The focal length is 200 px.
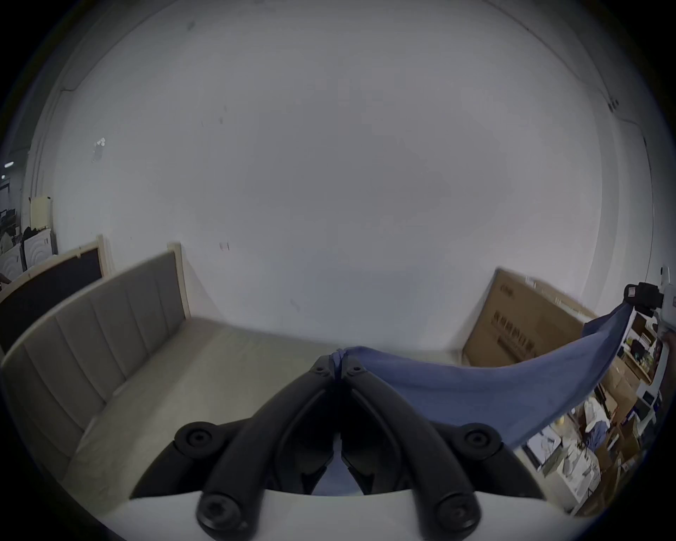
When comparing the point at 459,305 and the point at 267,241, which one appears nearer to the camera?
the point at 267,241

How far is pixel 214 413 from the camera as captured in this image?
43.0 cm

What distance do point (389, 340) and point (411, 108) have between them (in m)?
1.02

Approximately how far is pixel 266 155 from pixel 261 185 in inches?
4.64

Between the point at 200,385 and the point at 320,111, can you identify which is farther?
the point at 320,111

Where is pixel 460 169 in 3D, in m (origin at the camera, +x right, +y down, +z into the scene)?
(0.494, -0.412, 0.646)

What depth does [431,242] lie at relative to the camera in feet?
2.46

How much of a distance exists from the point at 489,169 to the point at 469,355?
3.082 ft

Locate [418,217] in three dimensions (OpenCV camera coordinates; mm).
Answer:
(312, -207, 719)

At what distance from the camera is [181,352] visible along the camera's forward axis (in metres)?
0.61

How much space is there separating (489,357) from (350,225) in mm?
897

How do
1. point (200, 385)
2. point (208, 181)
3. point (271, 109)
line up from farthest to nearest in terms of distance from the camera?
point (208, 181) > point (271, 109) > point (200, 385)

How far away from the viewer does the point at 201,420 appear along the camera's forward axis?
390 millimetres

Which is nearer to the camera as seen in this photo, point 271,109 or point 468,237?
point 271,109

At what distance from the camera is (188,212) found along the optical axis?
0.70 metres

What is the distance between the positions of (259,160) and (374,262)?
601 mm

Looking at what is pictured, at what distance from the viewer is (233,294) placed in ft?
2.73

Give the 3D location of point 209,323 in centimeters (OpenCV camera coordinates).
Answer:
(-64.2, 25.9, 84.5)

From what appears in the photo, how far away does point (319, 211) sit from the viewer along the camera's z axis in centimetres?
71.6

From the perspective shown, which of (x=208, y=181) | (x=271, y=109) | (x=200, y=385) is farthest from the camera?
(x=208, y=181)

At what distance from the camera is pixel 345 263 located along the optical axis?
0.78 metres

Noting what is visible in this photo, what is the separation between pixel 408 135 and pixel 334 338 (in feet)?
3.02

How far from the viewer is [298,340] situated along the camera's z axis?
869 millimetres
